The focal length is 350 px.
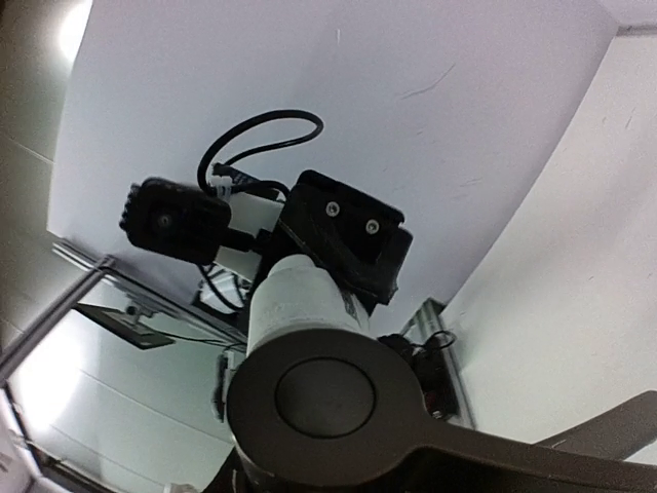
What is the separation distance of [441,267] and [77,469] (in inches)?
144.50

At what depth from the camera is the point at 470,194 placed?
0.640 m

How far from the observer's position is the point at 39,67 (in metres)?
0.818

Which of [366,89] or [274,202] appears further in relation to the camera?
[366,89]

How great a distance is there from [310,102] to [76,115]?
527 mm

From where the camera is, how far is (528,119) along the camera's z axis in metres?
0.563

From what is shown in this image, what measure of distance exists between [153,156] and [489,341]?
2.385 ft

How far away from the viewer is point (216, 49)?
0.557 metres

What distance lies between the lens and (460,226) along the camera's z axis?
67.0cm

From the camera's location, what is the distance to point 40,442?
7.333ft

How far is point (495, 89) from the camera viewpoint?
1.801ft

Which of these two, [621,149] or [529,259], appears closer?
[621,149]

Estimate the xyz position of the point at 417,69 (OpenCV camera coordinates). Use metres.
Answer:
(0.168, -0.311, 0.551)

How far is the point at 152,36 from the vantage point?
0.546m

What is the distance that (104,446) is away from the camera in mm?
1955

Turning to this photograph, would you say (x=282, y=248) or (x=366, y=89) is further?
(x=366, y=89)

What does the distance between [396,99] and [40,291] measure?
1.653 m

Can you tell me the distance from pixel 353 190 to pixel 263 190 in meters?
0.086

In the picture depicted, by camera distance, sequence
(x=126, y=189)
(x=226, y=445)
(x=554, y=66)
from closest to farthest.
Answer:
(x=554, y=66) → (x=126, y=189) → (x=226, y=445)

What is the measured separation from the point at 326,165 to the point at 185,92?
0.307m

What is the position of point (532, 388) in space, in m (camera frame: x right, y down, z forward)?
(0.290, 0.194, 0.400)

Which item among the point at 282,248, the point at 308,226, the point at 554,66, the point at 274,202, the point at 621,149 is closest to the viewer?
the point at 308,226

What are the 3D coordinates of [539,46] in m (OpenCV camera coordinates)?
(0.407, -0.374, 0.500)
